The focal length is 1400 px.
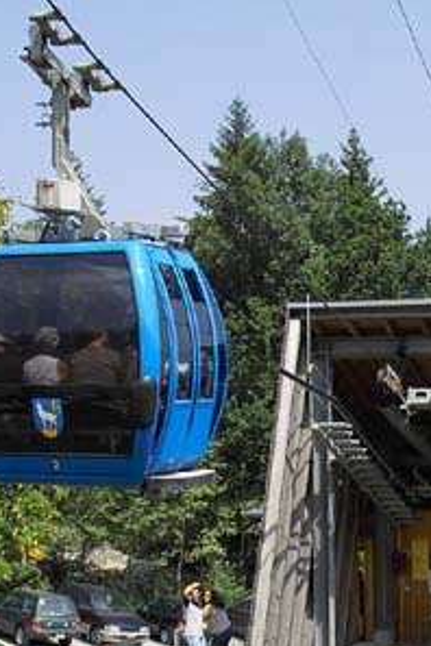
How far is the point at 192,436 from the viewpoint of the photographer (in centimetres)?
1023

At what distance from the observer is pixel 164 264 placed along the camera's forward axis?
31.5ft

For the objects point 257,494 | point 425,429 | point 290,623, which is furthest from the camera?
point 257,494

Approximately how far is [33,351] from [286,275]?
142ft

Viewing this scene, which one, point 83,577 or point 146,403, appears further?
point 83,577

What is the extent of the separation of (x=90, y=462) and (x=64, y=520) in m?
37.2

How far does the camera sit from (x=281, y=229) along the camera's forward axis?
171 ft

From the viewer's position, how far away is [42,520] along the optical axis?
28209 mm

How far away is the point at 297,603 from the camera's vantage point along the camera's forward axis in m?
21.6

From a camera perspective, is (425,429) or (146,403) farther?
(425,429)

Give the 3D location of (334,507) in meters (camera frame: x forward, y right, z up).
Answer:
(24.12, 2.04, -3.18)

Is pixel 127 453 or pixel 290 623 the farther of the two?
pixel 290 623

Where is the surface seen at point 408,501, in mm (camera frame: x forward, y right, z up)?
(27724, 3822, -3544)

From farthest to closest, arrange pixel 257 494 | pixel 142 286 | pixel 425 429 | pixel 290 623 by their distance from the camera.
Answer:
1. pixel 257 494
2. pixel 425 429
3. pixel 290 623
4. pixel 142 286

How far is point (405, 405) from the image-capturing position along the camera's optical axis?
69.5 feet

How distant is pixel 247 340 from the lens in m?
48.9

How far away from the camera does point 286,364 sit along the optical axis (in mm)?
21661

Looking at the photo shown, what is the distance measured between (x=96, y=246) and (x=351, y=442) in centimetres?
1390

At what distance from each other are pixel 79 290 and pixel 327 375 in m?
13.8

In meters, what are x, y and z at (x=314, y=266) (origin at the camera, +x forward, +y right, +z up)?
(51.16, 3.62, 2.07)

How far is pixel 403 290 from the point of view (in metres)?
52.1

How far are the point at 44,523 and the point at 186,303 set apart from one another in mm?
19020

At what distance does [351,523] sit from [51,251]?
58.7 feet
